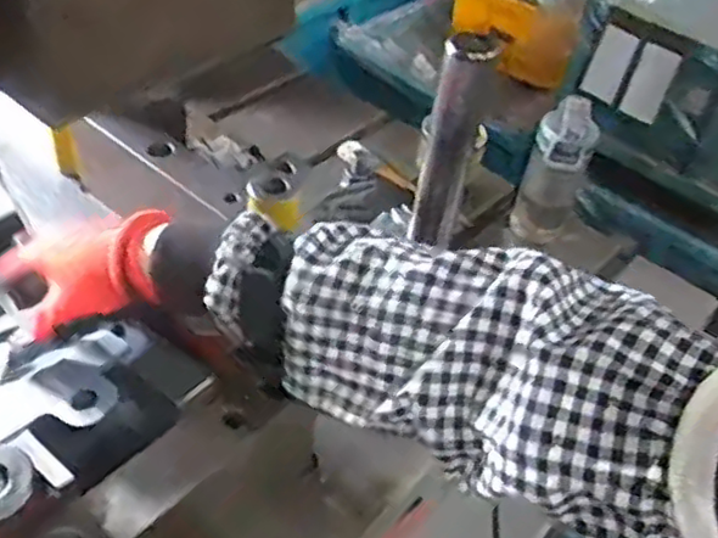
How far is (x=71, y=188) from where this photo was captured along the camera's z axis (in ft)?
2.448

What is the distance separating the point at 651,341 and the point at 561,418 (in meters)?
0.046

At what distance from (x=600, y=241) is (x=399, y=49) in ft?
4.946

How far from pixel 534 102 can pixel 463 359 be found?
1842mm

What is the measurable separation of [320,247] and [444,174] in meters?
0.144

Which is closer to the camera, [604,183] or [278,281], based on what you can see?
[278,281]

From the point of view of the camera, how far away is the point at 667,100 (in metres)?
1.732

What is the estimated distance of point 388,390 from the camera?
364mm

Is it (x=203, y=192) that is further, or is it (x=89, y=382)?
(x=203, y=192)

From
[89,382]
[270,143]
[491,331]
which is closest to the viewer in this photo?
[491,331]

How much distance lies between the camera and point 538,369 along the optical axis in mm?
299

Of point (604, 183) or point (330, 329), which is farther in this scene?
point (604, 183)

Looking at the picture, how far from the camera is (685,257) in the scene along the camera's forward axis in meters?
1.833

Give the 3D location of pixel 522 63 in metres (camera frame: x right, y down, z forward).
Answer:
(0.455, -0.570, 2.117)

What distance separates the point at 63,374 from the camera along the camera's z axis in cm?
46.0

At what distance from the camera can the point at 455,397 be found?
33.9 centimetres

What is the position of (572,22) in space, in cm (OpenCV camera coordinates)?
(49.7, -57.3, 177.2)

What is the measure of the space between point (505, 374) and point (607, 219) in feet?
5.391

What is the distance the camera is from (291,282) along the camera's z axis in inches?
14.53

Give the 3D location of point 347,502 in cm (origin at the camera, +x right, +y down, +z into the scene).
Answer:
(-0.8, 16.8, 54.2)

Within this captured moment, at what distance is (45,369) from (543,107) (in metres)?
1.777

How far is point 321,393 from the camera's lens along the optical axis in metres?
0.382

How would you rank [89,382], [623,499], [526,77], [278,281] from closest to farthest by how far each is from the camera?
[623,499], [278,281], [89,382], [526,77]
